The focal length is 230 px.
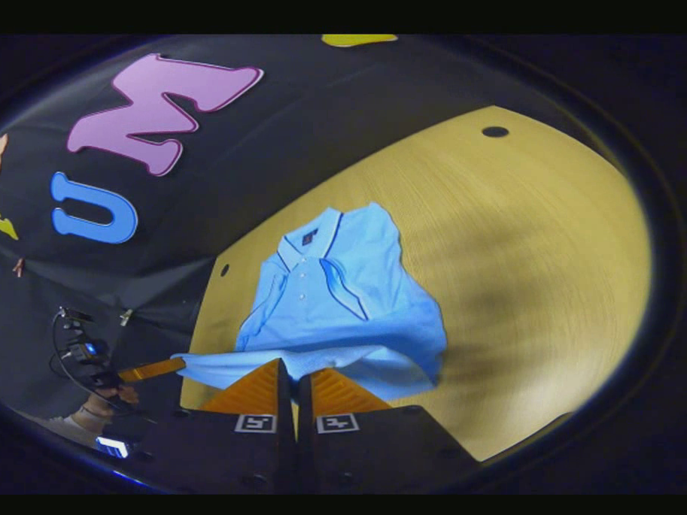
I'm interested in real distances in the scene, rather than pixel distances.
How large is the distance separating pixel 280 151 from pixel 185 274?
0.532 metres

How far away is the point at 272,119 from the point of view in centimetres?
34.5

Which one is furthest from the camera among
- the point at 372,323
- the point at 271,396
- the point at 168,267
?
the point at 168,267

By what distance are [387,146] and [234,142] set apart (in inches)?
13.22

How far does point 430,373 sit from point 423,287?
0.113 metres

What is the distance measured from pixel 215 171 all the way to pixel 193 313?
2.016ft

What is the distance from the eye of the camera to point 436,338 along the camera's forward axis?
214 millimetres

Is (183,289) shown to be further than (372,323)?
Yes

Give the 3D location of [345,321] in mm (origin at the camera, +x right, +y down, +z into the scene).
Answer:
(4, 93, 286)

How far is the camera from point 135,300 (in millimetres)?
522

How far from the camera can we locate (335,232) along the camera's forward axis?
39.0cm

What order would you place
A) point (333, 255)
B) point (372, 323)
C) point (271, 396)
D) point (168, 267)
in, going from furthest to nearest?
point (168, 267) → point (333, 255) → point (372, 323) → point (271, 396)

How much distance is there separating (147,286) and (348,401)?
78.7 cm

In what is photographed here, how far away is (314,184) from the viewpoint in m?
0.544

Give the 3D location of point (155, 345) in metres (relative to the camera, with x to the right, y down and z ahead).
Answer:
(-0.792, 0.426, 0.651)

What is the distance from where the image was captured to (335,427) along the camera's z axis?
0.059 m

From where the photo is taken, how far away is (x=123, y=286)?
18.64 inches

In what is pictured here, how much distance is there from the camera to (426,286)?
258 mm

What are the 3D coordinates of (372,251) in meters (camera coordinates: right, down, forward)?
(0.042, -0.010, 0.325)

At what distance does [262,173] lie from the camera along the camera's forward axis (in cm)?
47.2

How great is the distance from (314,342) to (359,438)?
0.250m

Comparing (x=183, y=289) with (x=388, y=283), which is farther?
(x=183, y=289)
